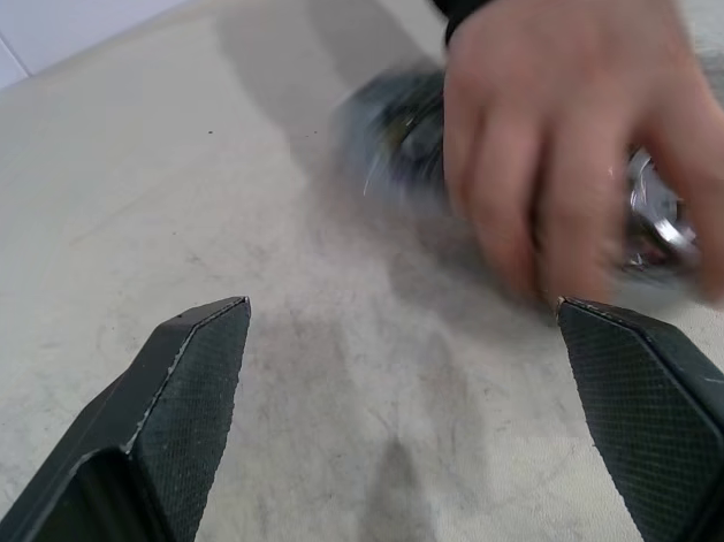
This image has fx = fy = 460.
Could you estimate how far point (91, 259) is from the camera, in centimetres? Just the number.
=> 28.2
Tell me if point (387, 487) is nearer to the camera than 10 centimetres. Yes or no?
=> No
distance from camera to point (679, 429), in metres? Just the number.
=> 0.064
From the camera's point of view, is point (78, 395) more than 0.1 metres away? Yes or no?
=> Yes
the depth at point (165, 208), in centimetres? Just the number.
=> 30.3
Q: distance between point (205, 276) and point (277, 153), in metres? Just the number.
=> 0.116
